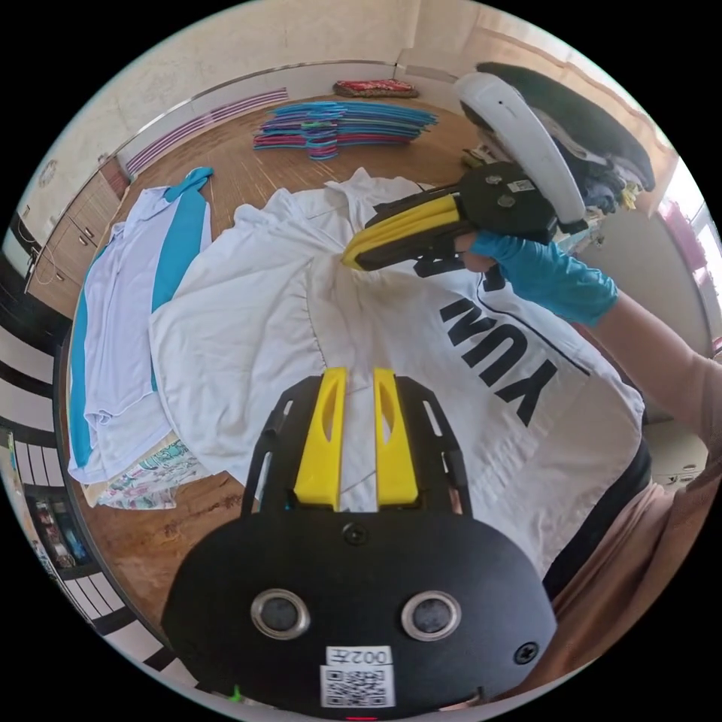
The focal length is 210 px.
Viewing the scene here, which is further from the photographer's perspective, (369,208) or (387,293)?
(369,208)

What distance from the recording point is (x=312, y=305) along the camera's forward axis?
222 mm

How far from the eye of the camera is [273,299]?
8.82 inches

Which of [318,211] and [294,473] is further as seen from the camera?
[318,211]

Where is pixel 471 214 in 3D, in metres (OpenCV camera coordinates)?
(0.060, -0.085, 0.092)

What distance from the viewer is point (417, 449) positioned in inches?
2.91

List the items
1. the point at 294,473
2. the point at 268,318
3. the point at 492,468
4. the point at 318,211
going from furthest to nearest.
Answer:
1. the point at 318,211
2. the point at 268,318
3. the point at 492,468
4. the point at 294,473

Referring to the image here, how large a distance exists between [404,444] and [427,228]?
11.6 cm

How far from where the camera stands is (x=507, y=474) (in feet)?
0.525

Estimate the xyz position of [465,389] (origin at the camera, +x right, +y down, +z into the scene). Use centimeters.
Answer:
(10.0, 2.3, 19.6)

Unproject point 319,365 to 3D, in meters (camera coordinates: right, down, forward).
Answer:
(-0.044, -0.001, 0.207)

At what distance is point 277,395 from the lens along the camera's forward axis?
203mm

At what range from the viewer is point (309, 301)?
22.3 centimetres

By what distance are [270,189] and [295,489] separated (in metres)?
0.477

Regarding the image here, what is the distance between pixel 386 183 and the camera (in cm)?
28.5

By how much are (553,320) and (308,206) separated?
391mm

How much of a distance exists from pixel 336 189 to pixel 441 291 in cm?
24.4

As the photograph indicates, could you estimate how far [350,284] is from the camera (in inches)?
9.02

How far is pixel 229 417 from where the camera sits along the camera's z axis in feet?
0.645

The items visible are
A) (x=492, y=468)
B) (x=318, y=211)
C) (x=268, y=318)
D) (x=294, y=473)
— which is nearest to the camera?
(x=294, y=473)

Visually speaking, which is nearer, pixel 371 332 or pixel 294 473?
pixel 294 473

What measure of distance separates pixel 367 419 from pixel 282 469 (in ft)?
0.426

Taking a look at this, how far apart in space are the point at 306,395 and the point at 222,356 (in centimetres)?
16.8
